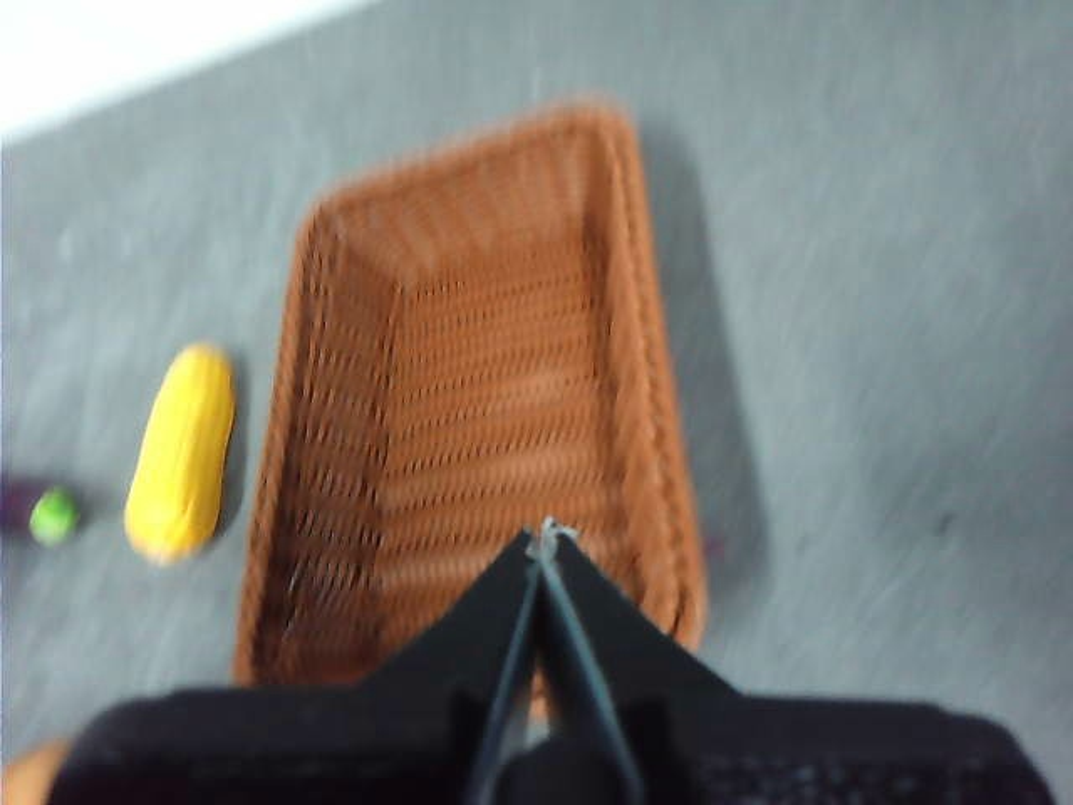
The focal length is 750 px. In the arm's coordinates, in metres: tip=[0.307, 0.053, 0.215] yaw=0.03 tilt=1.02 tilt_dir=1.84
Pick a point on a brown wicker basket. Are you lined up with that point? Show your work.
Brown wicker basket: pixel (475, 384)
Spot straight below the gripper: (733, 748)
Offset right in the picture ≈ -0.107 m
Offset up in the picture ≈ 0.176 m
Picture right, in the arm's axes = (cos(yaw), sin(yaw)) = (cos(0.03), sin(0.03)) = (1.000, 0.030)
Picture up, in the arm's axes = (-sin(yaw), cos(yaw)) = (-0.030, 1.000)
Move = offset right · picture right + offset up · picture up = -0.107 · (1.000, 0.030) + 0.176 · (-0.030, 1.000) = (-0.112, 0.173) m
New position = tip + move = (0.307, 0.053) + (-0.112, 0.173) = (0.195, 0.226) m
Distance to move = √((-0.112)² + 0.173²) = 0.206 m
Lined up (within 0.02 m)? 0.206 ≥ 0.02, so no
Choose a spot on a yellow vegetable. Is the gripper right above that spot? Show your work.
Yellow vegetable: pixel (173, 502)
Spot straight below the gripper: (733, 748)
Offset right in the picture ≈ -0.270 m
Offset up in the picture ≈ 0.127 m
Picture right, in the arm's axes = (cos(yaw), sin(yaw)) = (cos(0.03), sin(0.03)) = (1.000, 0.030)
Picture up, in the arm's axes = (-sin(yaw), cos(yaw)) = (-0.030, 1.000)
Move = offset right · picture right + offset up · picture up = -0.270 · (1.000, 0.030) + 0.127 · (-0.030, 1.000) = (-0.274, 0.119) m
New position = tip + move = (0.307, 0.053) + (-0.274, 0.119) = (0.033, 0.172) m
Distance to move = √((-0.274)² + 0.119²) = 0.299 m
Lined up (within 0.02 m)? 0.299 ≥ 0.02, so no
